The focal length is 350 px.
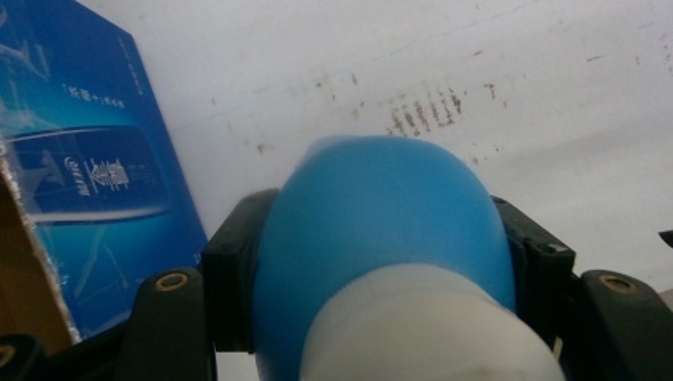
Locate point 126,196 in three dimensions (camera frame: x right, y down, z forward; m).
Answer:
(-0.134, 0.003, 0.218)

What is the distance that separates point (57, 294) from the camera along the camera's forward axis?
15.2cm

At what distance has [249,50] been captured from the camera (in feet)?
0.990

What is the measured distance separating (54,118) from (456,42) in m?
0.299

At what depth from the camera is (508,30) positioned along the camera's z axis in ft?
1.004

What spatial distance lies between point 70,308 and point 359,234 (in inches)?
6.13

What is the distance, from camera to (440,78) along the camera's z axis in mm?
309

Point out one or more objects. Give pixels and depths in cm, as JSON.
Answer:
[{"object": "blue bottle", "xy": [381, 230], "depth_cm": 7.4}]

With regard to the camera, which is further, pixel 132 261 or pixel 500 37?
pixel 500 37

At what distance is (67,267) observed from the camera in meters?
0.158

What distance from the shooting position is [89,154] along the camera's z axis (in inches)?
7.68

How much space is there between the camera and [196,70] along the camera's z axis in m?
0.302

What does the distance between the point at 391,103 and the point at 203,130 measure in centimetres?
17.0

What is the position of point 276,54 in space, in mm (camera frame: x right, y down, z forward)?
(-53, -120, 303)

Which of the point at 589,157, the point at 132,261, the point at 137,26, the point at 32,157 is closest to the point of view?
the point at 32,157

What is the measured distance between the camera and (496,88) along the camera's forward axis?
311 millimetres

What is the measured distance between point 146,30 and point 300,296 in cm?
31.9
